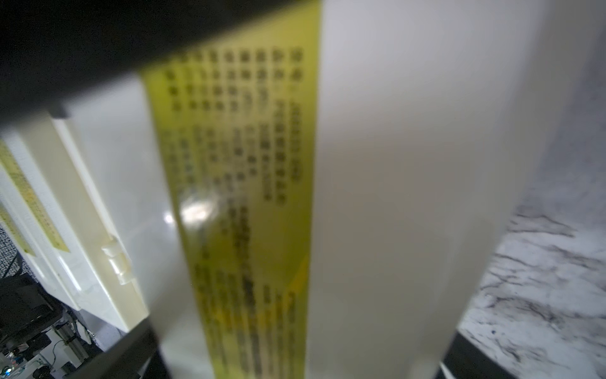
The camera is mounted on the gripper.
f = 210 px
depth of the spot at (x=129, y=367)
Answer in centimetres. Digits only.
6.7
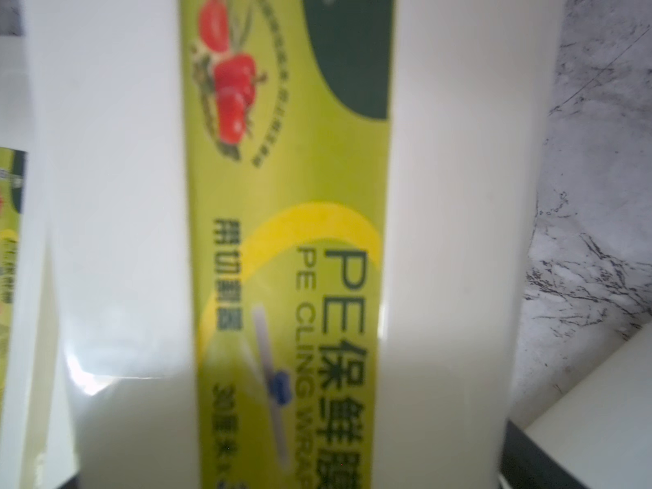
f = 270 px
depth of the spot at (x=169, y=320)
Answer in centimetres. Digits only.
5.5
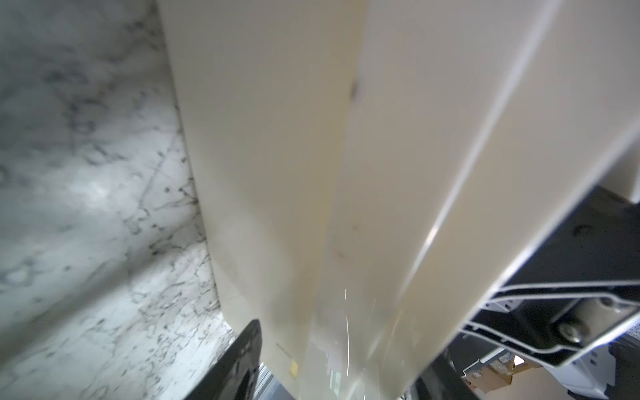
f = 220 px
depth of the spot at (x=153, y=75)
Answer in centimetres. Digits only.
5.8
